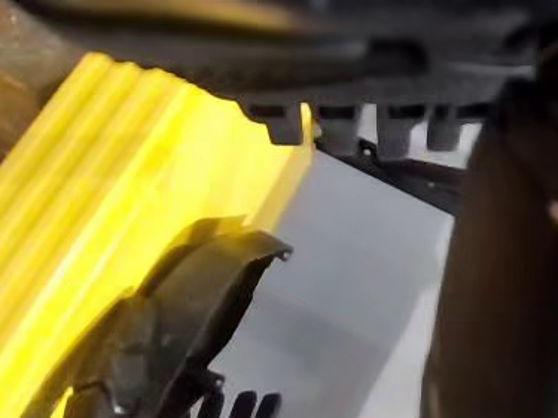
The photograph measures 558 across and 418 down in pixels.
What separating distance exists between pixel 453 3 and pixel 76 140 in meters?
0.197

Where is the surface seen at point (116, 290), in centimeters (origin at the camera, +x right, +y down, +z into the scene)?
(-7.7, 4.0, 24.0)

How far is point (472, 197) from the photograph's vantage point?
59mm

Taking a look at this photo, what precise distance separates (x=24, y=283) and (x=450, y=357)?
0.191 metres

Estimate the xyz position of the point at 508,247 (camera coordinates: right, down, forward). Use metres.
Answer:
(0.027, 0.005, 0.049)

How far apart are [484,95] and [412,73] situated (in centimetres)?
1.5

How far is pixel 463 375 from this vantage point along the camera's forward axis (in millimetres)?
59

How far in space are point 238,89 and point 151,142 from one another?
0.478 ft

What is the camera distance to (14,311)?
0.207 m

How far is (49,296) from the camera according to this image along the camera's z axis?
208 millimetres

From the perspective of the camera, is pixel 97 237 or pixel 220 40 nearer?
pixel 220 40

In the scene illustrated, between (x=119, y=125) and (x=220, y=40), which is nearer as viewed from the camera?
(x=220, y=40)

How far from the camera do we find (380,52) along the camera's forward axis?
5.6 cm

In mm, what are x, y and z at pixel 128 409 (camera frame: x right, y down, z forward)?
(-66, 91, 226)

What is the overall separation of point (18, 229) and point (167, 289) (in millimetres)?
86

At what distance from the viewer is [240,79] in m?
0.071

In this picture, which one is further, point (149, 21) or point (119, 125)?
point (119, 125)

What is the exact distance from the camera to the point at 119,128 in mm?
212

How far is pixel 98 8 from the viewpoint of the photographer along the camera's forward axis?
2.20 inches

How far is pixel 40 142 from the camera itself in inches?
8.45

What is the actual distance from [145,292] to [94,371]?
4.9cm
